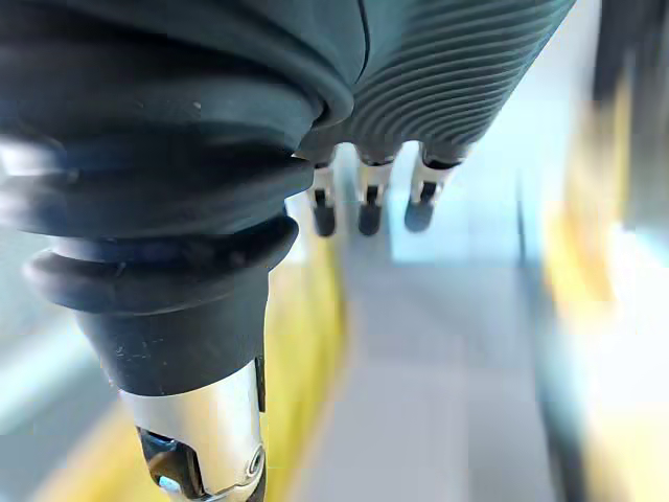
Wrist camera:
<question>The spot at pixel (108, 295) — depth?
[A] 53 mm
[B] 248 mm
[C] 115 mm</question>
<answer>A</answer>
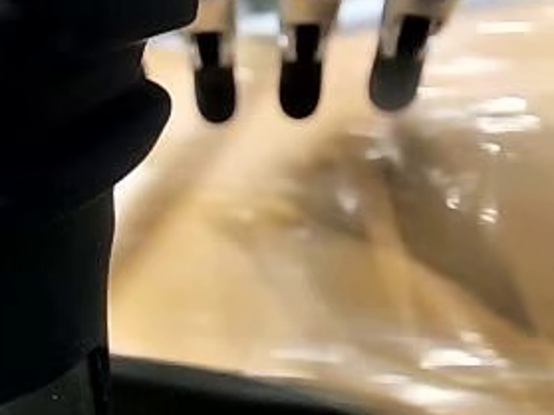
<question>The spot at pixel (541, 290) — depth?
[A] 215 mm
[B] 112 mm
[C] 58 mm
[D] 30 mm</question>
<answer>B</answer>
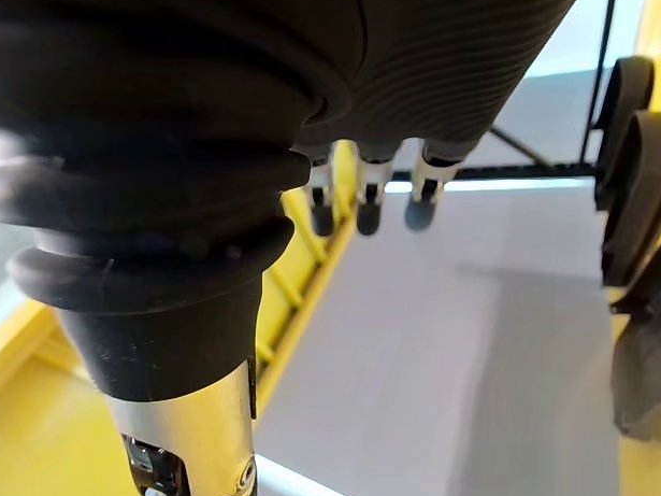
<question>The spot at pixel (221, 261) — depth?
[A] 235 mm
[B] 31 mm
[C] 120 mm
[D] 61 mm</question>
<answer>D</answer>
